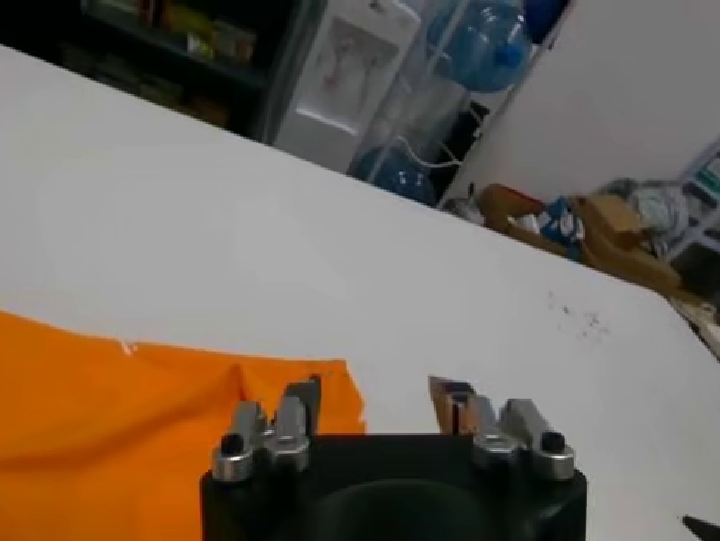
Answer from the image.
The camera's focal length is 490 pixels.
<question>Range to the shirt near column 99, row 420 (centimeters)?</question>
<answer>It's about 27.1 centimeters away.</answer>
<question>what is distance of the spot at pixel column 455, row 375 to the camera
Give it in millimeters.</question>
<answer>Close to 464 millimeters.</answer>
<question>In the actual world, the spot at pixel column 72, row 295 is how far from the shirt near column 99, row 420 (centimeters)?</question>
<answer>Best guess: 10.8 centimeters.</answer>
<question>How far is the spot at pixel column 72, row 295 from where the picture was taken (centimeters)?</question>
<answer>33.5 centimeters.</answer>
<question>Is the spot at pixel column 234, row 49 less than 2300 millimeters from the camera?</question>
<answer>Yes</answer>
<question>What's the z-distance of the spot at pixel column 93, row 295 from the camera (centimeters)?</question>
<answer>34.3 centimeters, roughly.</answer>
